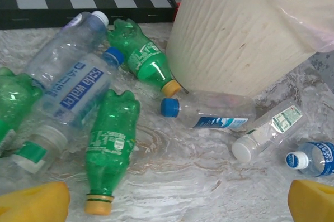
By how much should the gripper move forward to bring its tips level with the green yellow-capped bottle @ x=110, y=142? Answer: 151 mm
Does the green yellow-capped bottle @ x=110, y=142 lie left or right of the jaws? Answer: Left
